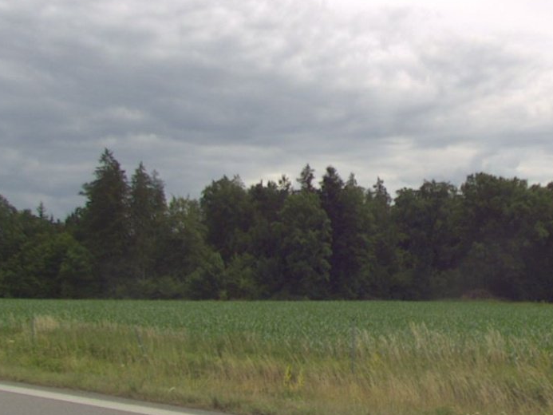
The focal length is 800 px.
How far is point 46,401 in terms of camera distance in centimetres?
1065

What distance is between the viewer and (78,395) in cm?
1106

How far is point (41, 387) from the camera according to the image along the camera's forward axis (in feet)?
39.5

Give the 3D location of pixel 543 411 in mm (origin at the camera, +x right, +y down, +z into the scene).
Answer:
(4168, 3083, 11838)

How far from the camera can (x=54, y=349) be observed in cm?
2336

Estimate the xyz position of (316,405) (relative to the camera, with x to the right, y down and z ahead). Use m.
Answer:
(0.70, 3.21, 13.06)

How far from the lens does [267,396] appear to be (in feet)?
43.4

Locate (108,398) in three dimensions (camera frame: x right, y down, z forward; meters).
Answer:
(-2.22, 2.51, 10.86)

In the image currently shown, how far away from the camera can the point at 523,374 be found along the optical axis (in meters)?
15.4

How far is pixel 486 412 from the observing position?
11803mm

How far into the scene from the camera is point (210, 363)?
1869 cm

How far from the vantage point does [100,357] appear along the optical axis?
70.4 ft
